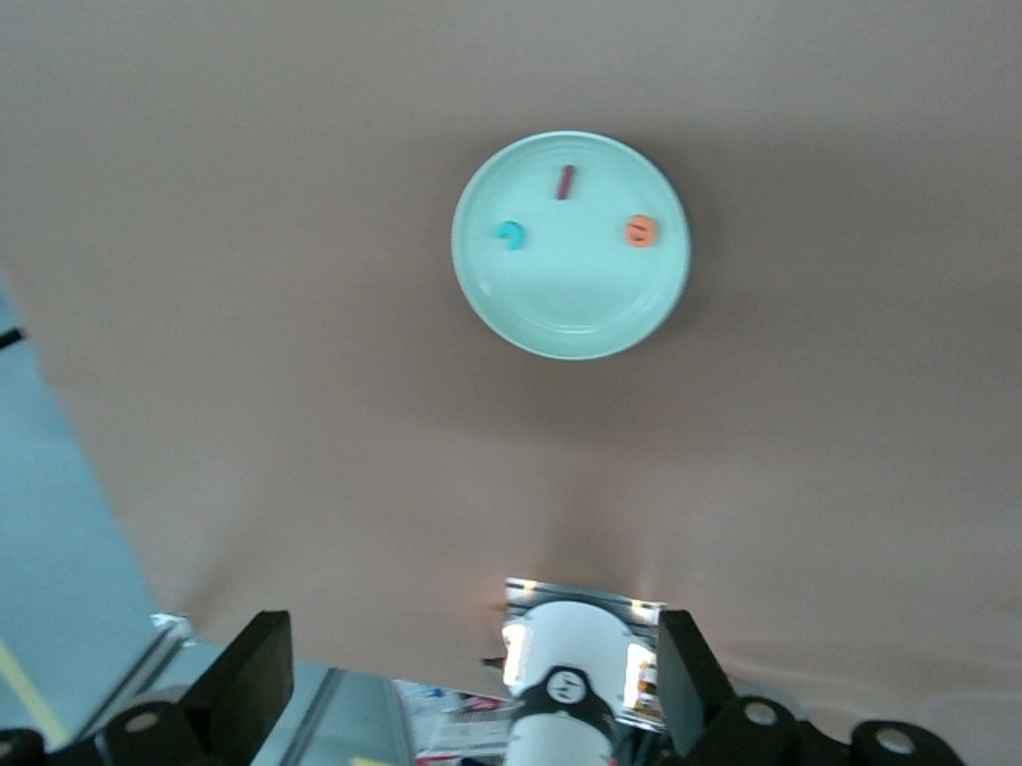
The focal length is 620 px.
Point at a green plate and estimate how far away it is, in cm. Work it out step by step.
Pixel: (570, 311)
Endpoints: (451, 245), (690, 245)
Size in pixels = 690 − 451 = 239 px
True size ≈ 19.9 cm
Distance = focal length × true size / size in pixels = 620 × 19.9 / 239 = 51.6 cm
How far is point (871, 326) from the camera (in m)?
0.522
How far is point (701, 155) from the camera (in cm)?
47.9
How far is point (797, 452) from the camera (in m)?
0.600
